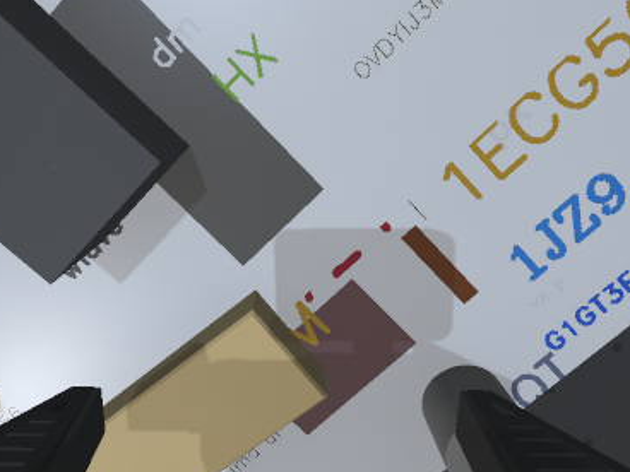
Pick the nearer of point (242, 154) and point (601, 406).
point (242, 154)

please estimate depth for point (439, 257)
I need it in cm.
21.9 cm

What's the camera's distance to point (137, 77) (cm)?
19.8 cm

